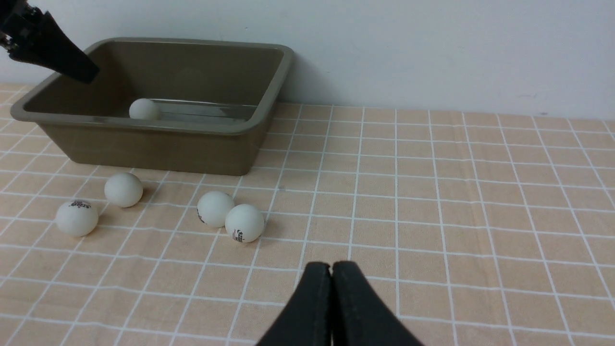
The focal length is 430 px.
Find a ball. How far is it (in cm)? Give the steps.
Location: (244, 224)
Edges: (231, 237), (258, 210)
Apparent size = sqrt((258 - 231)**2 + (237 - 210)**2) = 38 px
Physical size ~ 3.9 cm
Depth = focal length * physical size / apparent size = 430 * 3.9 / 38 = 44.1 cm
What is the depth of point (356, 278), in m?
0.103
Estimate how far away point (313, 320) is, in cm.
8.4
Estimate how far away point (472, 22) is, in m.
0.558
